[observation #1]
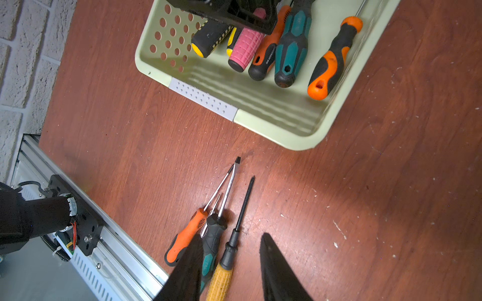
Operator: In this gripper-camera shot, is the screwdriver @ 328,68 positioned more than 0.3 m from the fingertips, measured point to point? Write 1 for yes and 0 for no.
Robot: 0
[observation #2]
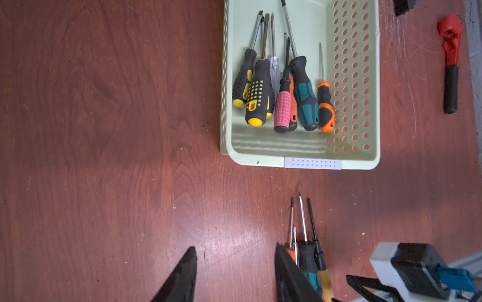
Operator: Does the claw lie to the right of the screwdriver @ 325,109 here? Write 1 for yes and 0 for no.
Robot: 0
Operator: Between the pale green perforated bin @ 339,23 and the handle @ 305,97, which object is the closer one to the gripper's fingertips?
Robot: the handle
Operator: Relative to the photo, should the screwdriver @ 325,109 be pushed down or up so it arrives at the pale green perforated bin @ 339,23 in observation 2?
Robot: up
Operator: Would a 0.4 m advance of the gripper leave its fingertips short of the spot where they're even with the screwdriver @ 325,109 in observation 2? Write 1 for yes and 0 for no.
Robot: 0
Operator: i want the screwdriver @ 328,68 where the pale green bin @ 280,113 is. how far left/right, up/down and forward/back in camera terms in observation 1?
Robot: left: 0.04 m, then down: 0.03 m, then forward: 0.04 m
